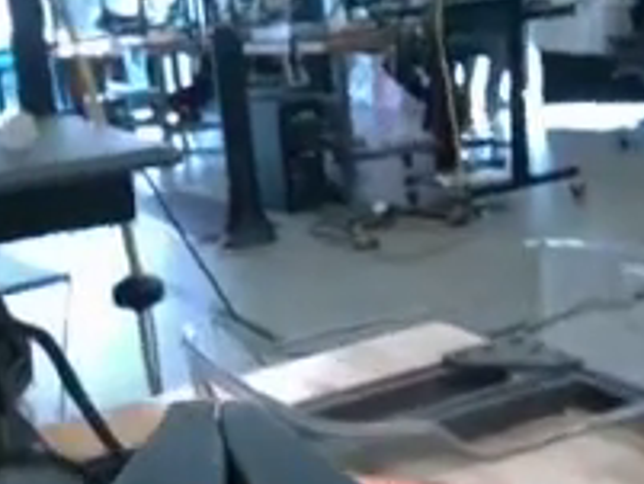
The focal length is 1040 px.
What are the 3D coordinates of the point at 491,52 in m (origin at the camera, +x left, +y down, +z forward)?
(-0.719, -0.836, 4.816)

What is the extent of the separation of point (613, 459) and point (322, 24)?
4378mm

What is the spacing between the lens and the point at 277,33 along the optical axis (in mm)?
4817

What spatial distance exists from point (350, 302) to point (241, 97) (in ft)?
4.776

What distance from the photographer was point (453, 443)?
1.951 ft

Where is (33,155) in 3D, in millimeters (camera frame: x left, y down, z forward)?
(277, -83, 960)

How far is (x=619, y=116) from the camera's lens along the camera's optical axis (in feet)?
17.789

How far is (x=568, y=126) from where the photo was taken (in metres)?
5.453

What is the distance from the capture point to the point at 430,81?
15.729 ft

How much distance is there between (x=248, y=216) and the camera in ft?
15.203

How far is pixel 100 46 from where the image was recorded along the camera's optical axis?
16.112 feet

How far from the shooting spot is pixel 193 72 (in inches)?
196.01

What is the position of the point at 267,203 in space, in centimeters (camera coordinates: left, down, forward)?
(27.7, -18.0, 491.7)

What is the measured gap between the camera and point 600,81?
5331 millimetres
